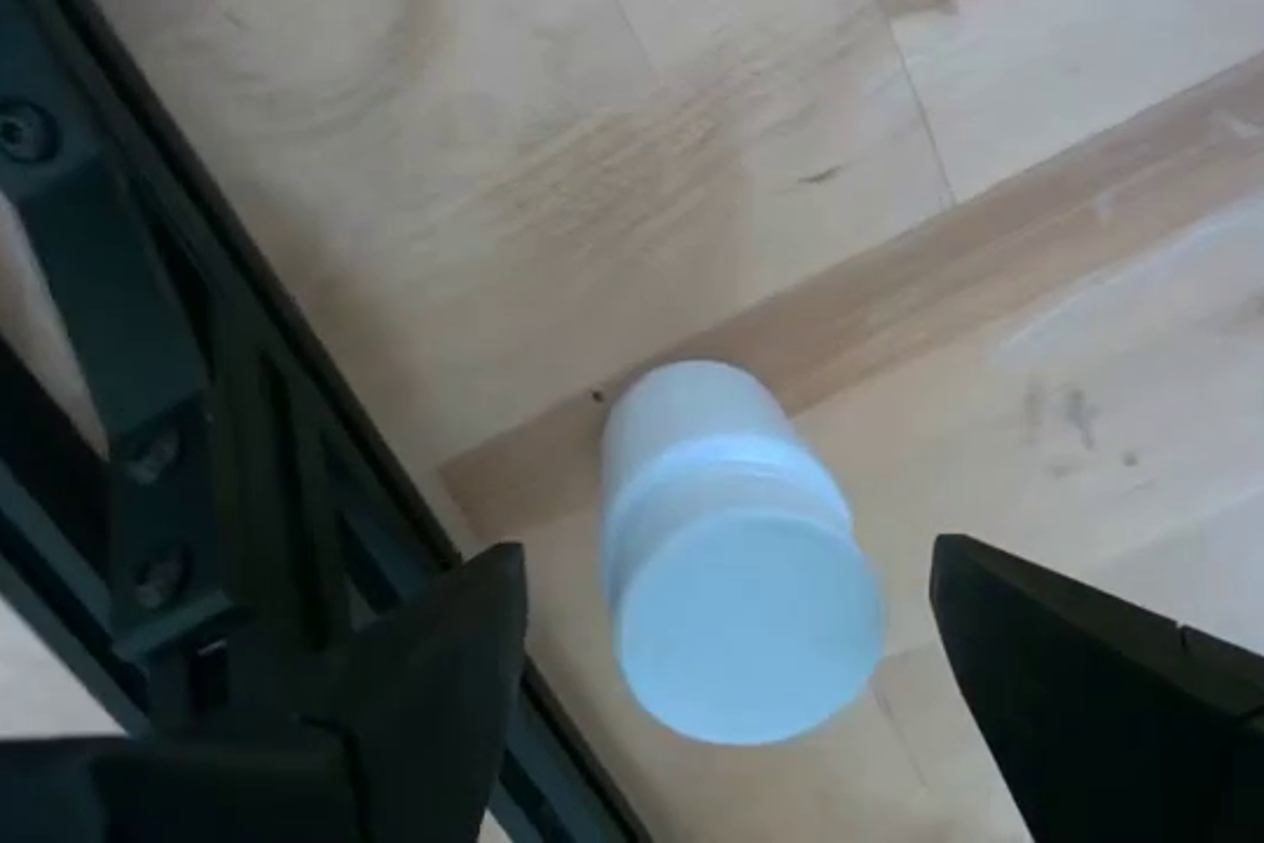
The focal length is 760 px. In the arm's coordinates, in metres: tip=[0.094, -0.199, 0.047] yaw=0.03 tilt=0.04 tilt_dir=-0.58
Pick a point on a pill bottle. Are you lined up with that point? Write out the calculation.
Pill bottle: at (733, 563)
Going straight down, the gripper lands at: (724, 562)
Gap right in the image: about 0.000 m
Gap up in the image: about 0.004 m
Image right, in the arm's axes = (cos(yaw), sin(yaw)) = (cos(0.03), sin(0.03)) = (1.000, 0.030)
Image up, in the arm's axes = (-sin(yaw), cos(yaw)) = (-0.030, 1.000)
Move = gap right * image right + gap up * image up = 0.000 * (1.000, 0.030) + 0.004 * (-0.030, 1.000) = (0.000, 0.004) m
Target = tip + move = (0.094, -0.199) + (0.000, 0.004) = (0.094, -0.195) m
Distance to move = sqrt(0.000^2 + 0.004^2) = 0.004 m
Lined up (within 0.02 m)? 0.004 < 0.02, so yes
